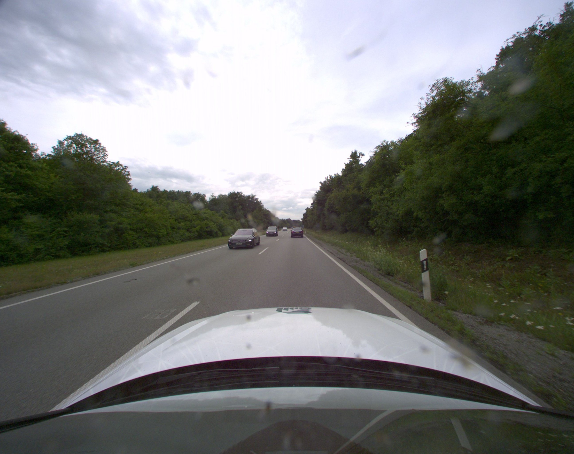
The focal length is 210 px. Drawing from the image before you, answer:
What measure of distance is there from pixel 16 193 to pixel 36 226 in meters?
3.83

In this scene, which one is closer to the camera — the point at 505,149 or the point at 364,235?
the point at 505,149

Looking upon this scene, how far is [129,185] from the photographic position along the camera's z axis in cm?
2695

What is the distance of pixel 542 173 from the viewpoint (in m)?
6.42

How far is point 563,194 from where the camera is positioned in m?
5.94

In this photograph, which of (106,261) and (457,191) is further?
(106,261)

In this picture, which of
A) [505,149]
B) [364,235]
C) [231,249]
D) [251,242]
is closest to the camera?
[505,149]

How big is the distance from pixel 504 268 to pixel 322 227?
44568 mm

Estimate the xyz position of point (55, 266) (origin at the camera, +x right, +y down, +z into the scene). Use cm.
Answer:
(-1325, 227, 1206)

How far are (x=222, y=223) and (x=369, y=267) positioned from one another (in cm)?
4440

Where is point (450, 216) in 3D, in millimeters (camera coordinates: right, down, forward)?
(6260, -367, 8449)

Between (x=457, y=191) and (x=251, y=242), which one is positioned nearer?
(x=457, y=191)

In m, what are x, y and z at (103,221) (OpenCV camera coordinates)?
(-17.76, -0.37, 20.37)

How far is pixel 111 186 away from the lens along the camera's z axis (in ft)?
68.4

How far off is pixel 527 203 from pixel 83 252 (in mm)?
27441

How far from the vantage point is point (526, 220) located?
22.9 feet

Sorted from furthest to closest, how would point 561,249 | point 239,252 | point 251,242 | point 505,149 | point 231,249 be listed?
point 251,242, point 231,249, point 239,252, point 505,149, point 561,249

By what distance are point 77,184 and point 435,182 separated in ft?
87.6

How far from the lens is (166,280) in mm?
6351

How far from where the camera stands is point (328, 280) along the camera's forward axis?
19.6ft

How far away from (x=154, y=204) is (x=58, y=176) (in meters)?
10.9

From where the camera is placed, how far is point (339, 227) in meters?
30.1

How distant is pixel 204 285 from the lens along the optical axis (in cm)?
565
